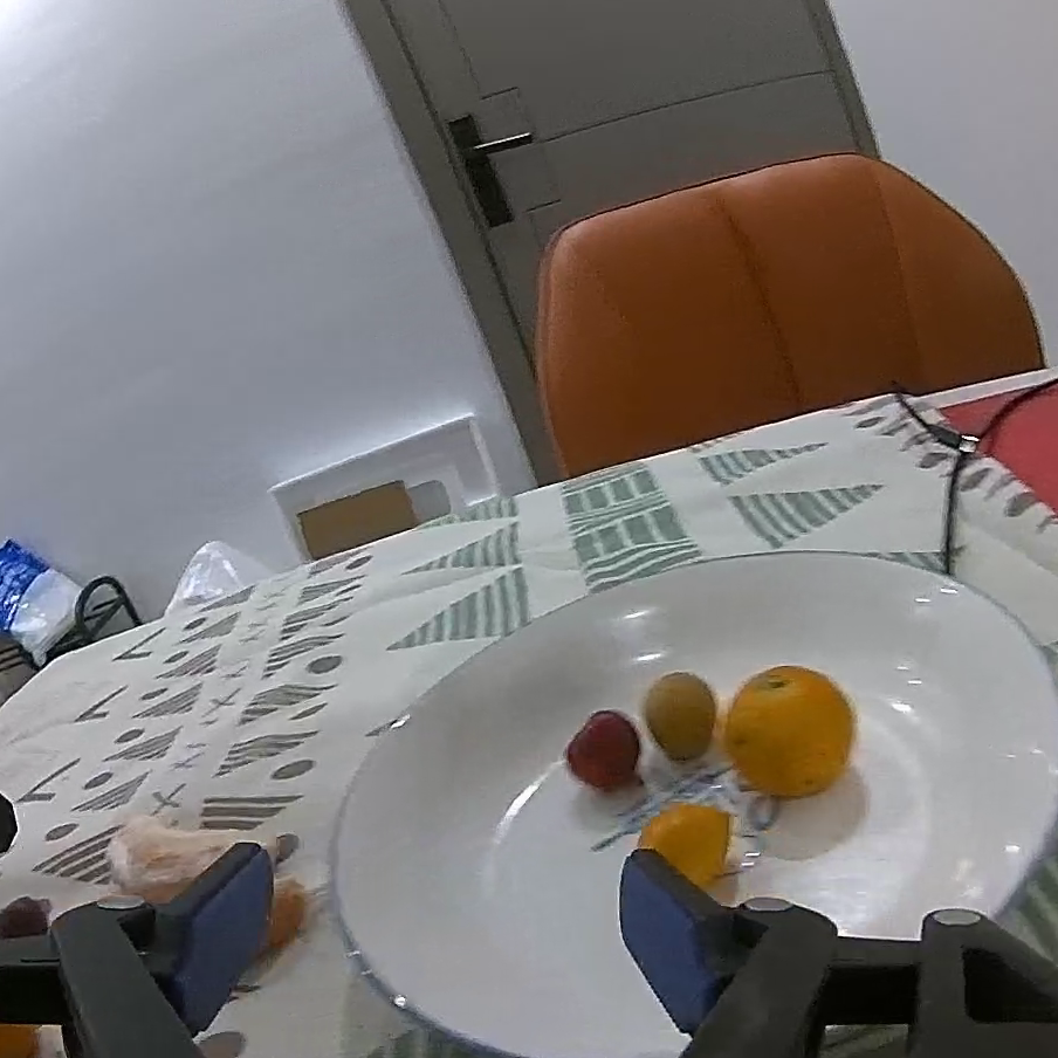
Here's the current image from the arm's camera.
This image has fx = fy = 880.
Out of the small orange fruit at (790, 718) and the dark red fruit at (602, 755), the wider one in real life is the small orange fruit.
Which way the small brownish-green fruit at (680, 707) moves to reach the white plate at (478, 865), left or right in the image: left.
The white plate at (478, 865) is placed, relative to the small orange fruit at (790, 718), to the left in this shot.
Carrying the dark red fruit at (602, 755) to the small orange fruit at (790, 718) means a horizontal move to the right in the frame.
